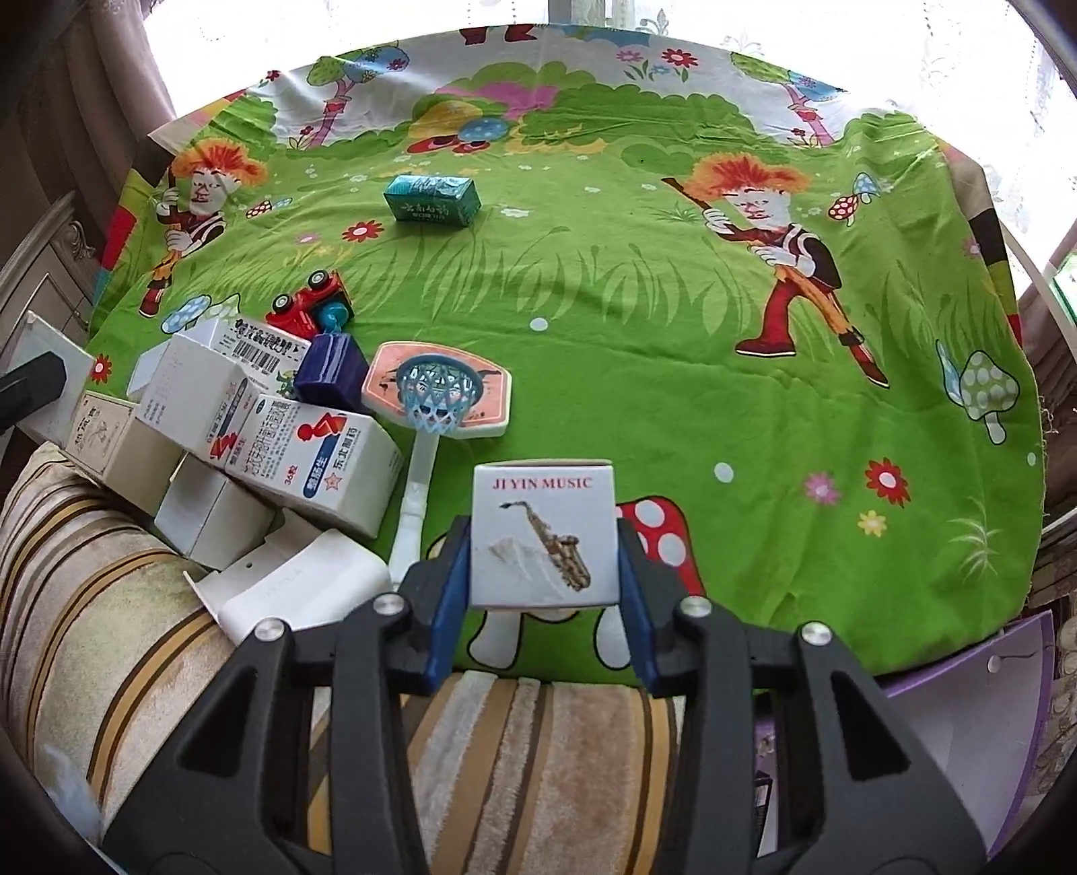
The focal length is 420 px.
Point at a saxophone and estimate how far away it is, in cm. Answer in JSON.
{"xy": [563, 548], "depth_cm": 10.5}
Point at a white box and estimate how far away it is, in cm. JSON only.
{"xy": [544, 517], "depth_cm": 10.9}
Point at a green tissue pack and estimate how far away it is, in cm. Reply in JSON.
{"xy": [417, 198], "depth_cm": 26.6}
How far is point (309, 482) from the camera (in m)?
0.136
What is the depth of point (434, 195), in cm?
26.0
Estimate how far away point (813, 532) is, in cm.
15.6
